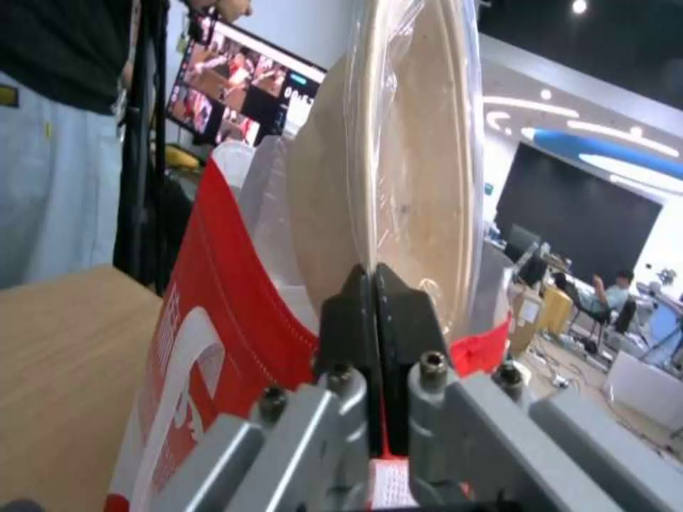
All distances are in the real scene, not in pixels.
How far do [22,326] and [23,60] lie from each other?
16.12 inches

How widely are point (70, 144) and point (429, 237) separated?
75.3cm

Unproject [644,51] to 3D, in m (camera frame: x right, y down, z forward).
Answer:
(3.607, -1.883, 4.057)

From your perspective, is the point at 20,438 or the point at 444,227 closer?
the point at 444,227

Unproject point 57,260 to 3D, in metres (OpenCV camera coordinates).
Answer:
(-0.581, -0.003, 0.702)

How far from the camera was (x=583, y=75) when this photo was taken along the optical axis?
13.997 feet

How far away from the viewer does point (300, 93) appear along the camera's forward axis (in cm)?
142.0

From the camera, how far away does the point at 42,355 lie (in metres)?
0.38

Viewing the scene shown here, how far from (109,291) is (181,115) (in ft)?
3.07

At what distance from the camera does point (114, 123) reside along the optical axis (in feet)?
2.46

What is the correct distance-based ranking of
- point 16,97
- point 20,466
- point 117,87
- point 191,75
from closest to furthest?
point 20,466 < point 16,97 < point 117,87 < point 191,75

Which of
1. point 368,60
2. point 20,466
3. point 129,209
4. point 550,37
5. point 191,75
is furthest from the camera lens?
point 550,37

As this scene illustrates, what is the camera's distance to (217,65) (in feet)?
4.31

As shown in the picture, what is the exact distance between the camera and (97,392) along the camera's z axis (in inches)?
14.64

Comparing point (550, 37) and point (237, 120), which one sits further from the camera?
point (550, 37)

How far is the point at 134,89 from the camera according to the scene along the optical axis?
86.5 cm

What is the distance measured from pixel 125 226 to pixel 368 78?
959mm

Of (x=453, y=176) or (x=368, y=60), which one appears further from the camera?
(x=453, y=176)

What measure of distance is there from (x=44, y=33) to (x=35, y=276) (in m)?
0.35

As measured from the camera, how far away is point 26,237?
26.04 inches

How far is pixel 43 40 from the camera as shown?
59.8cm

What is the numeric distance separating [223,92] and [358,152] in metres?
1.35

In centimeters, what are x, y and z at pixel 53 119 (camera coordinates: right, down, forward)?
(-53.4, -19.9, 63.5)
